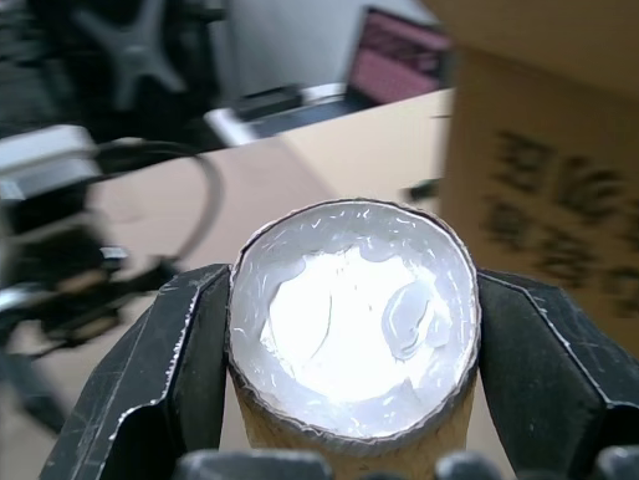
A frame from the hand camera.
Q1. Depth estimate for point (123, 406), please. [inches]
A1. 2.3 inches

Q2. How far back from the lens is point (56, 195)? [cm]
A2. 22.6 centimetres

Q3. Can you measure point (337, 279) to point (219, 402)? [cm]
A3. 3.5 centimetres

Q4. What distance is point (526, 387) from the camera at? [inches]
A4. 2.9 inches

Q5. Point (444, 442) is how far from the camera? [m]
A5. 0.089 metres

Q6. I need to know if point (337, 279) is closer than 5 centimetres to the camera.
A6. No

